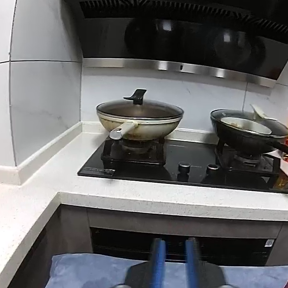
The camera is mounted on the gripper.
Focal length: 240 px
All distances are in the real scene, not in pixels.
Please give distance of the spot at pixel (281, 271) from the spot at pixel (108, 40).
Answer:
Roughly 102.3 centimetres.
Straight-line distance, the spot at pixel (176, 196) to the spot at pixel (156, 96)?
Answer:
Looks like 61.4 centimetres.
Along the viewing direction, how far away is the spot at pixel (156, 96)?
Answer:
Maybe 113.1 centimetres.
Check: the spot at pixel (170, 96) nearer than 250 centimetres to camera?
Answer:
yes
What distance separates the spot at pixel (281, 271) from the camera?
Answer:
That's 42.6 centimetres.
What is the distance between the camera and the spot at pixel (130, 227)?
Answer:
Somewhere near 66.0 centimetres.
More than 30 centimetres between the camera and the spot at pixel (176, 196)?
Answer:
yes
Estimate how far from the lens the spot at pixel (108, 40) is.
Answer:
About 95.7 centimetres.
